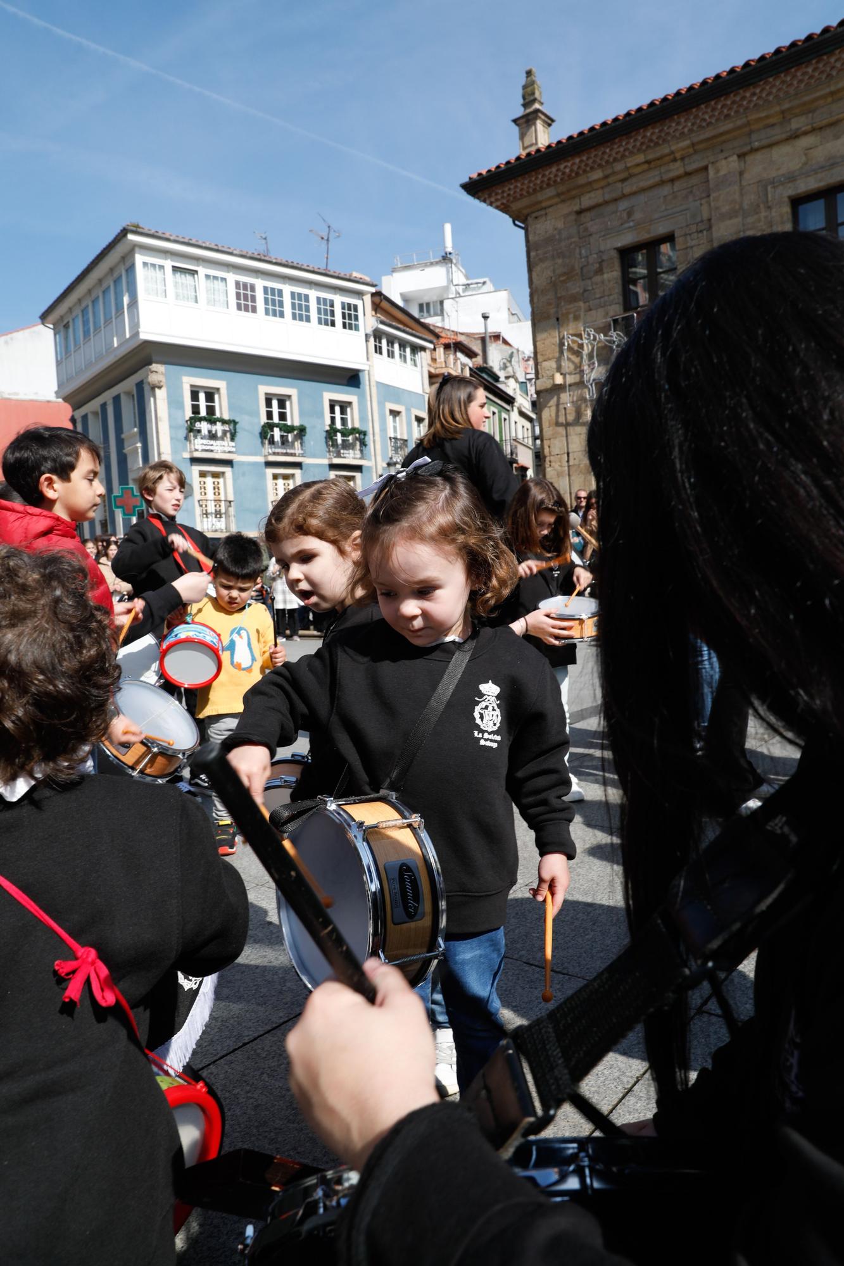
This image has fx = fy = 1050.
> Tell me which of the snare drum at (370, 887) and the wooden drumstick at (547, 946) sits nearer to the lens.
the snare drum
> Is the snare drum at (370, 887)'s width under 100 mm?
no
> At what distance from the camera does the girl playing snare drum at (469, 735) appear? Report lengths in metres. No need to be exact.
1.60 m
